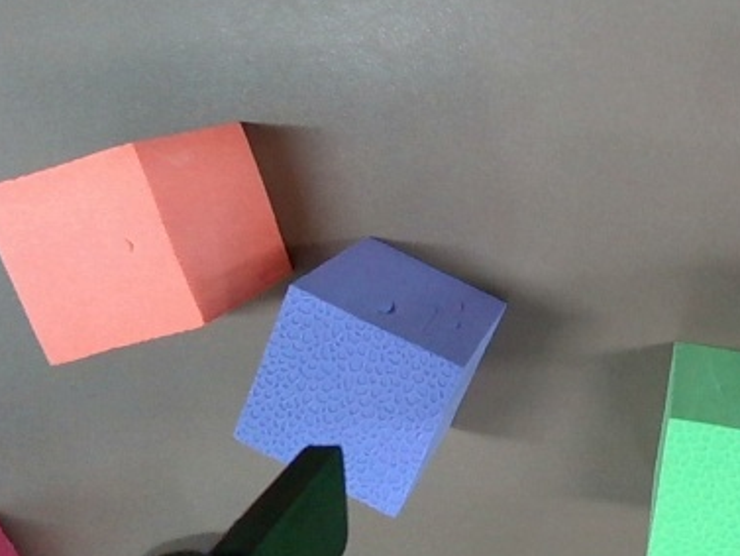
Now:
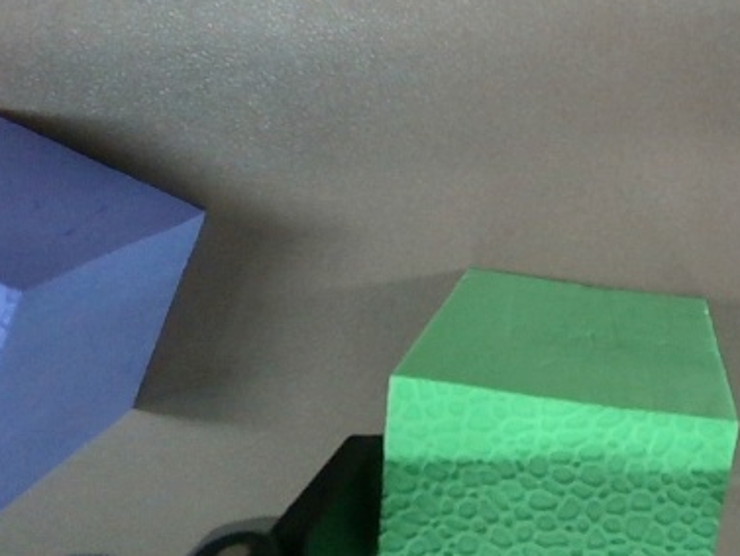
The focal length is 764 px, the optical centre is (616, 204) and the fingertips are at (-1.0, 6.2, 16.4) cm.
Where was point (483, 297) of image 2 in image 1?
[694, 363]
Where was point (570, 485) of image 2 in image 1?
out of view
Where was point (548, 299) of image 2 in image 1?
[733, 364]
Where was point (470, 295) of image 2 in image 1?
[685, 362]
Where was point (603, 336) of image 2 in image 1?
out of view
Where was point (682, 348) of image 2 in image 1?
out of view
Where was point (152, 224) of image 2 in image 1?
[489, 316]
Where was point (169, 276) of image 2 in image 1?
[487, 345]
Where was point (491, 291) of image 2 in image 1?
[698, 359]
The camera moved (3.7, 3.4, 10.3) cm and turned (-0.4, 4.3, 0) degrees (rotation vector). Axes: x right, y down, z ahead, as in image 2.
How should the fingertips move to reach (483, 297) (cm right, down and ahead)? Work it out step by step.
In image 1: (694, 363)
Lens distortion: small
Without the rotation = (694, 363) rotated by (0.4, -4.3, 0) degrees = (636, 357)
Disparity in x = 636 − 483 = 153 px
Pixels from centre = 636 − 616 = 20 px
Depth = (focal length × move right − pixels from centre × move ahead) ÷ disparity = (764 × 3.7 − 20 × 10.3) ÷ 153 = (2826.8 − 206) ÷ 153 = 2620.8 ÷ 153 = 17.1 cm
Right of the camera = (x − centre x) × depth ÷ focal length = (483 − 616) × 17.1 ÷ 764 = -3.0 cm
Down from the camera = (y − centre y) × depth ÷ focal length = (297 − 204) × 17.1 ÷ 764 = 2.1 cm
From the fingertips = (right, down, depth) − fingertips = (-3.0, 2.1, 17.1) − (-1.0, 6.2, 16.4) = (-2.0, -4.1, 0.7) cm
Would closing now pinch that exact spot? no
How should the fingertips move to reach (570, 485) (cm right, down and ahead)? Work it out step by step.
In image 1: out of view, so can't triangulate
Depth by eye ≈ 13.2 cm
Right of the camera = (x − centre x) × depth ÷ focal length = (570 − 616) × 13.2 ÷ 764 = -0.8 cm
Down from the camera = (y − centre y) × depth ÷ focal length = (485 − 204) × 13.2 ÷ 764 = 4.9 cm
From the fingertips = (right, down, depth) − fingertips = (-0.8, 4.9, 13.2) − (-1.0, 6.2, 16.4) = (0.2, -1.3, -3.2) cm
Would closing now pinch that exact spot? maybe
